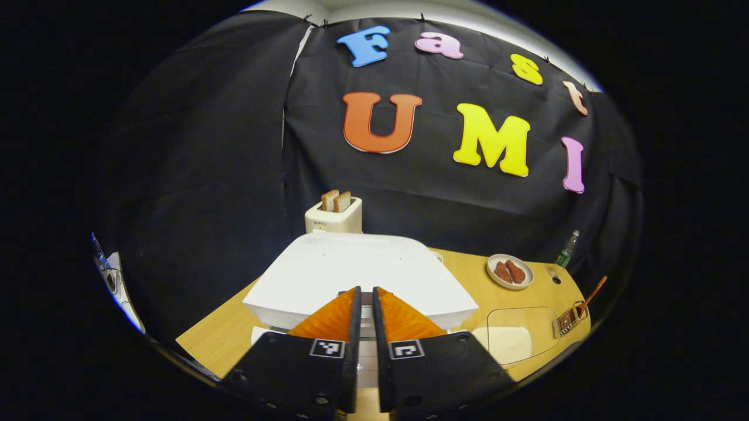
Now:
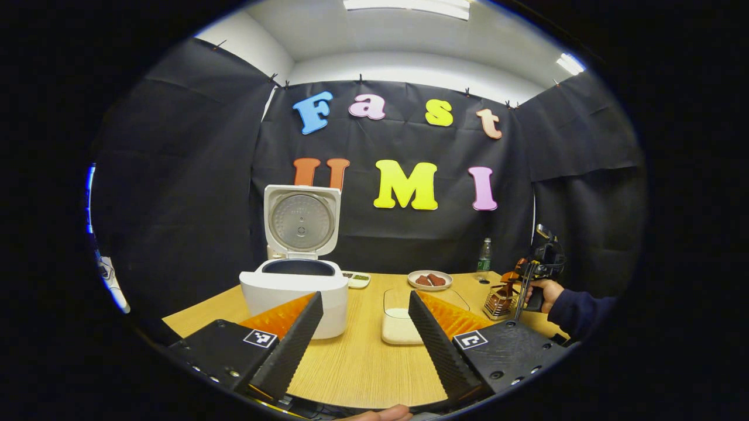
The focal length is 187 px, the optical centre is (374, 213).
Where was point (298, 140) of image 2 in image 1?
[347, 73]
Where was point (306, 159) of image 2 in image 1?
[361, 94]
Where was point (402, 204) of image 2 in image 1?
[489, 163]
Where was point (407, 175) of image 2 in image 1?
[497, 128]
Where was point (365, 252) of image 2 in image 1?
[437, 218]
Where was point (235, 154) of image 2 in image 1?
[262, 94]
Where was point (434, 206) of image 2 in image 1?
[525, 172]
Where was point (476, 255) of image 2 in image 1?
[549, 241]
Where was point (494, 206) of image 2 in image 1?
[581, 188]
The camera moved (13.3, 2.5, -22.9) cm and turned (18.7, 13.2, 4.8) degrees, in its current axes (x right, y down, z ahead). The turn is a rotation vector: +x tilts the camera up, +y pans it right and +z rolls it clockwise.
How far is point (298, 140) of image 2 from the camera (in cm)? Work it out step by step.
In image 1: (347, 73)
Lens distortion: too large to triangulate
Depth ~ 97.0 cm
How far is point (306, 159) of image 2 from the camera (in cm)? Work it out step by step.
In image 1: (361, 94)
Lens distortion: too large to triangulate
Depth ~ 96.4 cm
